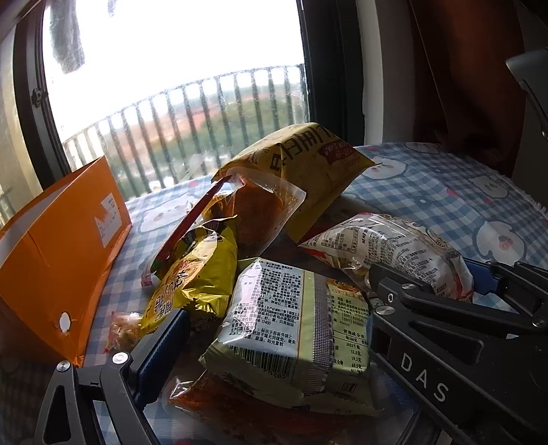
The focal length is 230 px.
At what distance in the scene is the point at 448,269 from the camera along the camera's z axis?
9.7 centimetres

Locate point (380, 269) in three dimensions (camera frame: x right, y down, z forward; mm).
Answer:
(58, 25, 114)

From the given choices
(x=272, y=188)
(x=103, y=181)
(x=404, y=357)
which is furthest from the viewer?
(x=103, y=181)

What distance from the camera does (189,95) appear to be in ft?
5.10

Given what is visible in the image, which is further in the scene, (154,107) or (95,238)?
(154,107)

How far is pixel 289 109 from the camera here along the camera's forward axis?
183.0 centimetres

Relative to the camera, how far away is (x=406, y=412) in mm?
81

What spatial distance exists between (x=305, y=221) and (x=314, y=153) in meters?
0.07

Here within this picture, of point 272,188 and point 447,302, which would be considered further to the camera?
point 272,188

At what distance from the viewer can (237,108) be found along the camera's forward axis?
1.72 meters

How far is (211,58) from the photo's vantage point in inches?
56.27

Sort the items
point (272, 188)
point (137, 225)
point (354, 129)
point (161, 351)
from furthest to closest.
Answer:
point (354, 129) > point (137, 225) > point (272, 188) > point (161, 351)

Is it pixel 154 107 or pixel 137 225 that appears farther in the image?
pixel 154 107

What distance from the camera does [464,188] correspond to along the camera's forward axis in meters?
0.27

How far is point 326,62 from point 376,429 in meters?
0.62

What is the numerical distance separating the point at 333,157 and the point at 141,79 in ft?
6.37

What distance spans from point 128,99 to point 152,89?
0.733ft

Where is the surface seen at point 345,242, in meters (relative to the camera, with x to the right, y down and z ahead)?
(0.046, 0.013, 0.143)

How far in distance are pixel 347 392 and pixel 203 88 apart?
1961 millimetres

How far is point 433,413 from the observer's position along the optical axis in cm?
3.2

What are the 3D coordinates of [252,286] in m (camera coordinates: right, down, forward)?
(-0.011, 0.033, 0.114)

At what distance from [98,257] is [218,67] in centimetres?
182.3

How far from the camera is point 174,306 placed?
0.347ft
